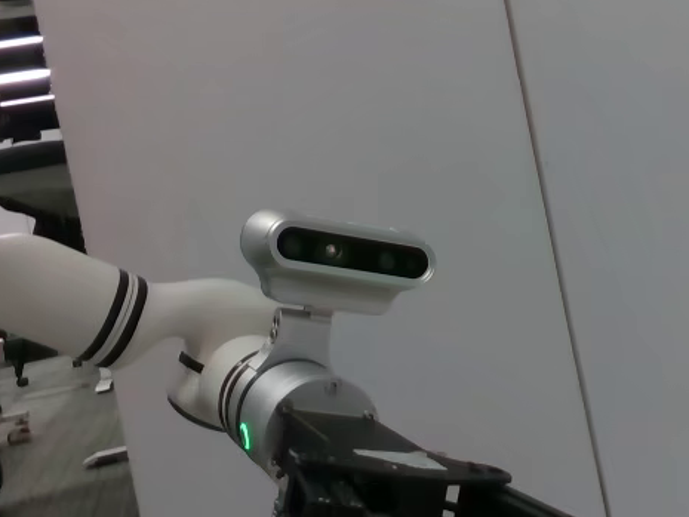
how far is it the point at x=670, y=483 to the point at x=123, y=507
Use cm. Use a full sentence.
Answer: The actual distance between the point at x=670, y=483 and the point at x=123, y=507 is close to 199.1 cm.
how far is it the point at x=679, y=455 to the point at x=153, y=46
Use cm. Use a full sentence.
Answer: The actual distance between the point at x=679, y=455 and the point at x=153, y=46 is close to 63.6 cm.
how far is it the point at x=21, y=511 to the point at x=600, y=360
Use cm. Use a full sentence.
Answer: The actual distance between the point at x=21, y=511 and the point at x=600, y=360 is close to 230.7 cm.
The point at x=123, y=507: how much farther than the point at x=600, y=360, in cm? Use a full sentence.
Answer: Along the optical axis, the point at x=123, y=507 is offset behind the point at x=600, y=360 by 171.2 cm.
